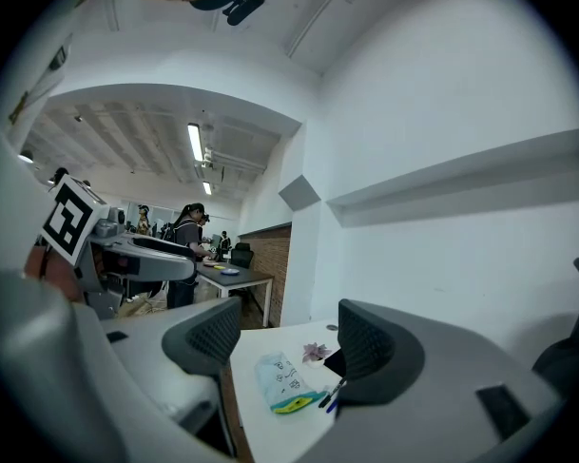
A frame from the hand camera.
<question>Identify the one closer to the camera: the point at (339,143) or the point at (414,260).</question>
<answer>point at (414,260)</answer>
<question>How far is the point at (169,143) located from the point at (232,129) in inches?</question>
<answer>77.8</answer>
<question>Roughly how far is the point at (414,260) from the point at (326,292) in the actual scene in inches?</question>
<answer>20.8</answer>
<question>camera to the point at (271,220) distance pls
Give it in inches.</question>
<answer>79.2</answer>
